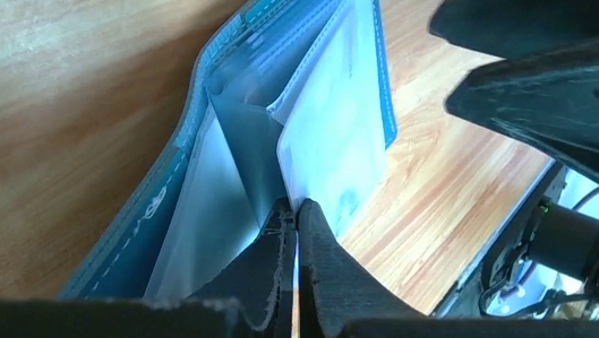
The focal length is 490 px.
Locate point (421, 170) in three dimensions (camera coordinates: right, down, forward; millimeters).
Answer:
(66, 0, 264)

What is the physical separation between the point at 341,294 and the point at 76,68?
0.238ft

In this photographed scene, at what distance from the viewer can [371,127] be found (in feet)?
0.568

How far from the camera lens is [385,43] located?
0.191 meters

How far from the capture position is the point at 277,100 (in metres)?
0.119

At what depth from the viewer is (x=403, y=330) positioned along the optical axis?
32 millimetres

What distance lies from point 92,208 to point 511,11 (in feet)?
0.420

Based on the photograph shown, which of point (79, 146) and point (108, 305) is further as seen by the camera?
point (79, 146)

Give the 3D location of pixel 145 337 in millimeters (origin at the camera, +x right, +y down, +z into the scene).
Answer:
(-10, 11, 32)

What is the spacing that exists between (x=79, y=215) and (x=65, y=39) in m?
0.042

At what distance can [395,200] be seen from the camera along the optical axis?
0.251m

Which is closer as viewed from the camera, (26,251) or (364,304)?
(364,304)

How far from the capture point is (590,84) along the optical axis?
11.8cm

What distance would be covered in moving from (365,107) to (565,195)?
0.478 m

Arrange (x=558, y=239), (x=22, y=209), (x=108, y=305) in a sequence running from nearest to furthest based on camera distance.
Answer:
(x=108, y=305), (x=22, y=209), (x=558, y=239)

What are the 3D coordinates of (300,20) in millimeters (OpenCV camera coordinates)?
(0, -41, 134)

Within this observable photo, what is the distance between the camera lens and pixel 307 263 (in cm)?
9.5

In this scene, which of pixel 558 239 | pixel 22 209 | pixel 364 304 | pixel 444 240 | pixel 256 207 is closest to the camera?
pixel 364 304

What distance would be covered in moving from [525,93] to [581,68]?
0.013 metres

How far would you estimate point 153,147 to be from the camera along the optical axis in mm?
126

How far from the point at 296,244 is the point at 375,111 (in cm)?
7.7

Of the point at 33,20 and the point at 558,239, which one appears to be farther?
the point at 558,239

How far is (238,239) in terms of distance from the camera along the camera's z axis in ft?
0.412
